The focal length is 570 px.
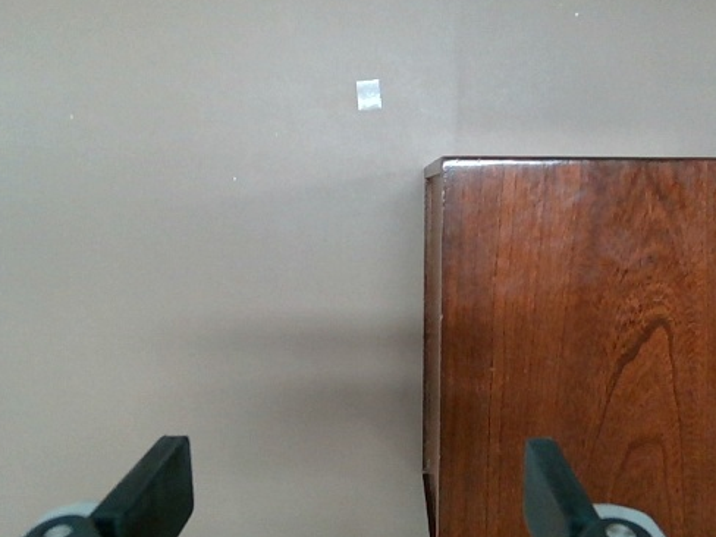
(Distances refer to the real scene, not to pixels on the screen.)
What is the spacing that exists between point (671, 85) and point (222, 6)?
46.7 cm

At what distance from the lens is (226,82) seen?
585 millimetres

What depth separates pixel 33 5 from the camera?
0.582 meters

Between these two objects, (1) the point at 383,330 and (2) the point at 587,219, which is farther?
(1) the point at 383,330

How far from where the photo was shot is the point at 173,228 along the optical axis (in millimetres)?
610

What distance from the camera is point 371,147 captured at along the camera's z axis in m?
0.588

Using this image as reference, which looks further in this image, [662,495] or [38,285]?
[38,285]

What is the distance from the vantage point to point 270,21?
22.58 inches

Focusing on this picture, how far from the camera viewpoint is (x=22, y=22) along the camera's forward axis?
58.6cm

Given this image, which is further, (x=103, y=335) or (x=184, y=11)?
(x=103, y=335)

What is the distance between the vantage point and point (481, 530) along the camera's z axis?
0.423m

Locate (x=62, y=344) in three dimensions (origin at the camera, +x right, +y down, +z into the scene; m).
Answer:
(-0.324, 0.083, 0.635)

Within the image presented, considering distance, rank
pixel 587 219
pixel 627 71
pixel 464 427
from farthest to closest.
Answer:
1. pixel 627 71
2. pixel 464 427
3. pixel 587 219

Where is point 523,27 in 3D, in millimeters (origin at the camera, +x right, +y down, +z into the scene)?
(168, -245, 563)

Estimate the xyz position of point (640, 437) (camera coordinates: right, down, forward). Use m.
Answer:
(0.207, 0.124, 0.409)

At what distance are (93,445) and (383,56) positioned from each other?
53.1cm

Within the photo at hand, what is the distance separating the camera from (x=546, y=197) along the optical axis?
1.268 ft

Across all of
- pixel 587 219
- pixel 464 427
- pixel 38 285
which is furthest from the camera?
pixel 38 285

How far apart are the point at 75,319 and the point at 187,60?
0.303 m

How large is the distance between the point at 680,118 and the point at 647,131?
36 mm

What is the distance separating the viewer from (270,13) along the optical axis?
22.54 inches

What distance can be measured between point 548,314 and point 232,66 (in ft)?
1.314

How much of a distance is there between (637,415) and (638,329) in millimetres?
65
